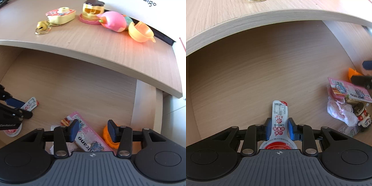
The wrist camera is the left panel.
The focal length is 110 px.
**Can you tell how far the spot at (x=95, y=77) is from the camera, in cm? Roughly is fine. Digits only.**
27

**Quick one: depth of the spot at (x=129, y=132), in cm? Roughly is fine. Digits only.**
8

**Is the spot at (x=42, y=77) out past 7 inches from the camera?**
yes

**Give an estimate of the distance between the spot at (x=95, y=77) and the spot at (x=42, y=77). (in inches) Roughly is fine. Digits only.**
6

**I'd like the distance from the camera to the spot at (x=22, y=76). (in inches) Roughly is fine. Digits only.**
10

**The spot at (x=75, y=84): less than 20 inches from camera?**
yes

